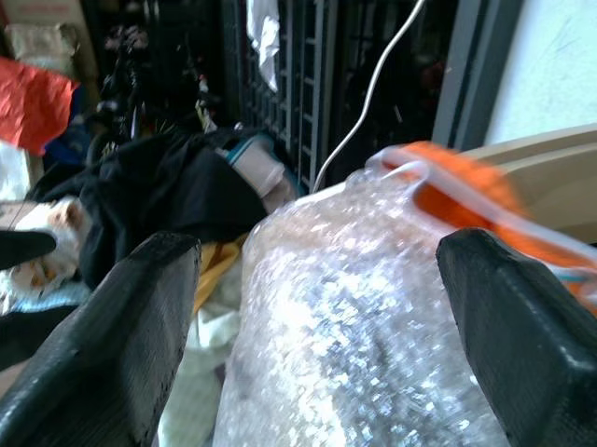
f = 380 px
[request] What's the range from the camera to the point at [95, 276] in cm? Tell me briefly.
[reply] It's about 42.0 cm away.
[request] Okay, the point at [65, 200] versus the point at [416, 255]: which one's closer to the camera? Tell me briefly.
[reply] The point at [416, 255], I think.
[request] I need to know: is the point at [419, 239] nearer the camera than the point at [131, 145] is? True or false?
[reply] true
